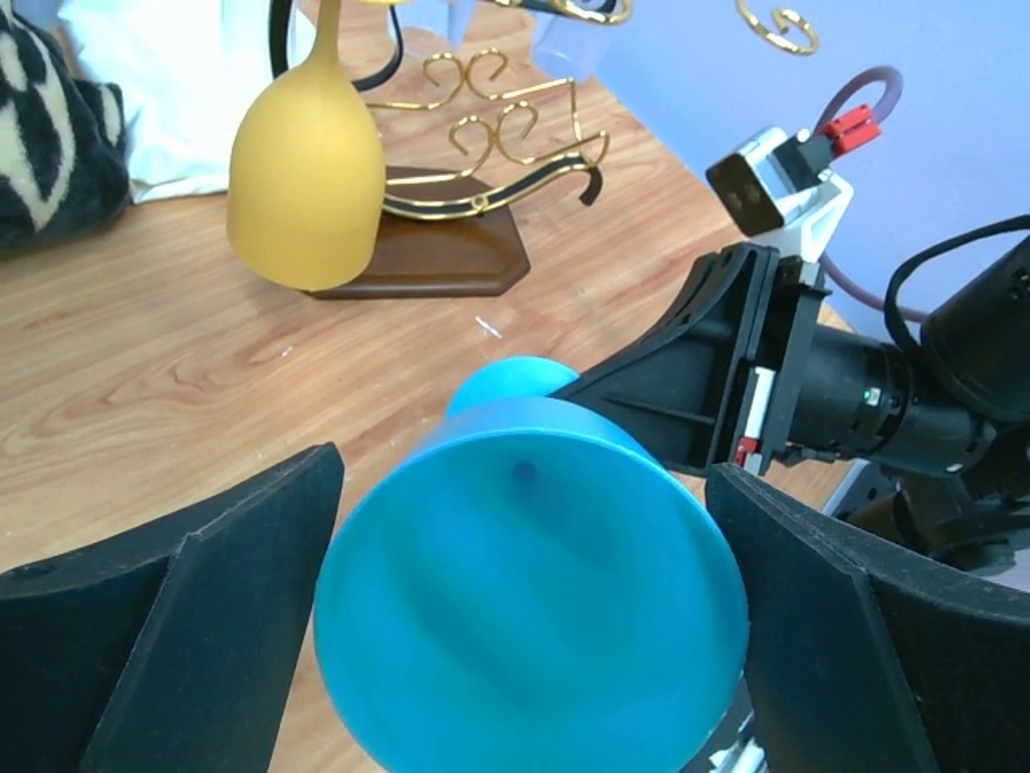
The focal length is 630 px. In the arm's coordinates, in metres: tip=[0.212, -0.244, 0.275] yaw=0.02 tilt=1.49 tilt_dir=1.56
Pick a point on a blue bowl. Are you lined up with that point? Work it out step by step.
Blue bowl: pixel (531, 607)
Where the gripper would land, going straight down: (370, 672)
Gap right in the picture ≈ 0.003 m
Gap up in the picture ≈ -0.032 m, ignoring height (the point only appears above the landing spot because of the viewpoint)
Picture right, in the arm's axes = (cos(yaw), sin(yaw)) = (cos(0.02), sin(0.02)) = (1.000, 0.020)
Picture up, in the arm's axes = (-sin(yaw), cos(yaw)) = (-0.020, 1.000)
Move = gap right × picture right + gap up × picture up = 0.003 × (1.000, 0.020) + (-0.032) × (-0.020, 1.000) = (0.004, -0.032) m
New position = tip + move = (0.212, -0.244) + (0.004, -0.032) = (0.216, -0.276) m
Distance to move = √(0.004² + (-0.032)²) = 0.032 m
Lined up (within 0.02 m)? 0.032 ≥ 0.02, so no
